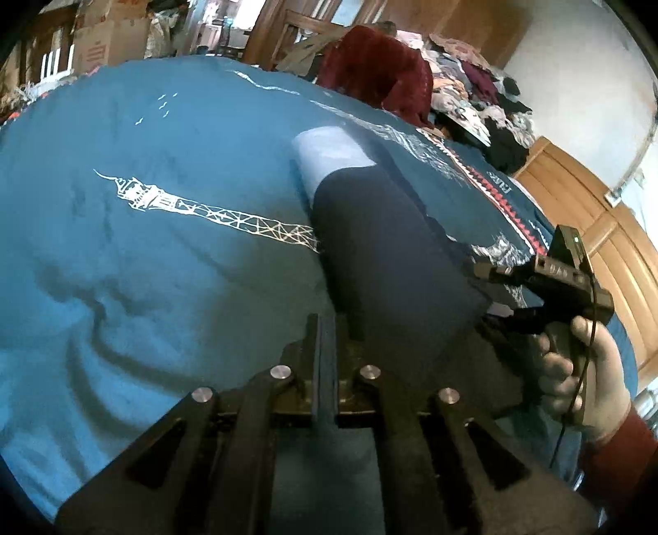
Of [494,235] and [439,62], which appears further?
[439,62]

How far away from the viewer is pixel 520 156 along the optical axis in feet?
3.486

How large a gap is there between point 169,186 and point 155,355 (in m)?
0.170

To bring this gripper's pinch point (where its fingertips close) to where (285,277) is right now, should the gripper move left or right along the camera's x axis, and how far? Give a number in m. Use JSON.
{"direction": "left", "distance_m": 0.031}

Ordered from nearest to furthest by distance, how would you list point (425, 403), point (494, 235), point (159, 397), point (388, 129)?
1. point (425, 403)
2. point (159, 397)
3. point (494, 235)
4. point (388, 129)

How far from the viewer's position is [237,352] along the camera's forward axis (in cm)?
14.5

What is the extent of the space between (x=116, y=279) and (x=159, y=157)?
16.9 cm

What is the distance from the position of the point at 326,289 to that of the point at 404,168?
43.9 cm

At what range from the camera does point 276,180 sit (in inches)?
11.28

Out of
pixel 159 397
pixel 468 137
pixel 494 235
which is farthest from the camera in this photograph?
pixel 468 137

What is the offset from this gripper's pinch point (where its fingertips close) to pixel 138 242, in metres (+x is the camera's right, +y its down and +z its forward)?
(-0.146, -0.051, 0.028)

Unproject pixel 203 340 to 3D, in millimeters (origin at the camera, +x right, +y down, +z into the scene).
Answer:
(-75, 49, 140)

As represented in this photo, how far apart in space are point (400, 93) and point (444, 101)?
308 mm

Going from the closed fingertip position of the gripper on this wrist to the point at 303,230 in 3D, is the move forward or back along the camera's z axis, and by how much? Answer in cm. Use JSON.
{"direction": "forward", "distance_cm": 11.3}

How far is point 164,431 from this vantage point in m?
0.046

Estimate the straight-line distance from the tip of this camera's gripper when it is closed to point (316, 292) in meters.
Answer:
0.071

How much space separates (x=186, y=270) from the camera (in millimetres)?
167

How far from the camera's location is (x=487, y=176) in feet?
2.940

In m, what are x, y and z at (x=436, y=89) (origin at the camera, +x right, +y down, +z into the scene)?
(0.690, -1.059, 1.160)

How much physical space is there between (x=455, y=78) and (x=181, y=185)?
67.56 inches

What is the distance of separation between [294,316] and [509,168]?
157.6cm

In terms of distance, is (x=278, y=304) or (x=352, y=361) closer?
(x=352, y=361)

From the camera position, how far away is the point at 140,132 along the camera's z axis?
0.232 metres

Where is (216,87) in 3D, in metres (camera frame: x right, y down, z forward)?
(-0.237, -0.388, 0.421)

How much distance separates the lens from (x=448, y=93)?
45.41 inches

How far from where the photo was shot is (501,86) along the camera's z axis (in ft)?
3.707

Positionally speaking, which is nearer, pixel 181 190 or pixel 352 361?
pixel 352 361
